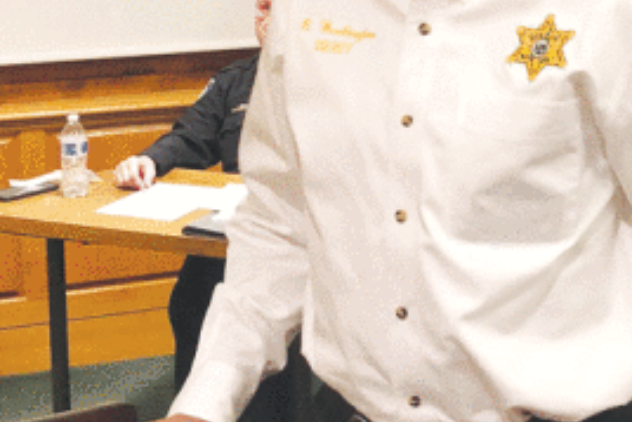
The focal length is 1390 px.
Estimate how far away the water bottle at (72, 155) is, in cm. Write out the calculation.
Endpoints: (74, 112), (76, 197)
Real size ≈ 21.6 cm
Size in pixels = √((76 − 74)² + (197 − 112)²) = 85 px
Depth = focal length × real size / size in pixels = 1390 × 21.6 / 85 = 353.2 cm
